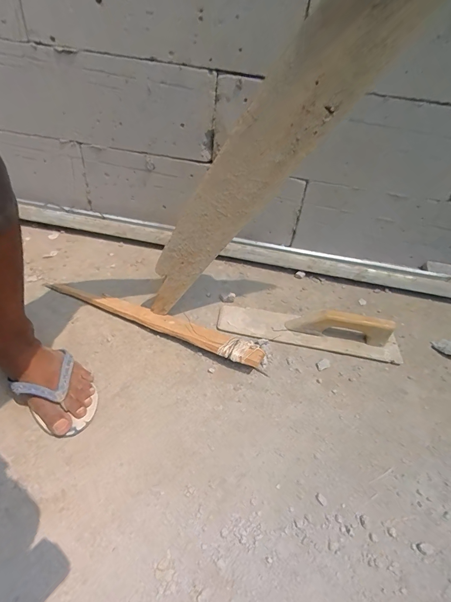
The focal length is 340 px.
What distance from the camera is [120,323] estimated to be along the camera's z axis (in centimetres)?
71.0

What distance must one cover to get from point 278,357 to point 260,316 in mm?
111

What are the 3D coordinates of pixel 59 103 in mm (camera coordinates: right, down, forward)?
(-420, -498, 859)

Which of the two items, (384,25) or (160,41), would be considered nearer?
(384,25)

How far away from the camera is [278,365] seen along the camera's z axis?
66.2 cm

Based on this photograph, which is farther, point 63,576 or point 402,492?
point 402,492

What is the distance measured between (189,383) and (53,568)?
11.90 inches

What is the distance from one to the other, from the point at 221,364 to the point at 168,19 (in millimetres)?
721

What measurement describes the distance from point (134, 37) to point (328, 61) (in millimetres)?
518

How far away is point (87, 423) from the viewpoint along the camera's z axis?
52.9cm

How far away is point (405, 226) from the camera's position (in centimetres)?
86.8

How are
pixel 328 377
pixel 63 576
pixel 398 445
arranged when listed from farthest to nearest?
pixel 328 377
pixel 398 445
pixel 63 576

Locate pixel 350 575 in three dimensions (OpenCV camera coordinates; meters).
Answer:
(0.157, 0.342, 0.424)

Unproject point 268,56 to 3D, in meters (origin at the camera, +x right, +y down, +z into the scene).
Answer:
(0.092, -0.517, 0.720)

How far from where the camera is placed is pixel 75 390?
0.547 m

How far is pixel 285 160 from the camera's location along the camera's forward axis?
0.503 meters

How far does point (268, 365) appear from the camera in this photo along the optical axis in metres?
0.659

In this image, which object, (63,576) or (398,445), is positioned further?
(398,445)

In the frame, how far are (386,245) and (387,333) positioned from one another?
1.196 feet

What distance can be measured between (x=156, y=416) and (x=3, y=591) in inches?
10.33

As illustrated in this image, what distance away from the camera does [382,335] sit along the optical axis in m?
0.684

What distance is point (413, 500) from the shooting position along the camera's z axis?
50.1cm

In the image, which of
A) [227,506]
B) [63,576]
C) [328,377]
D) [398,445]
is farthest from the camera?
[328,377]
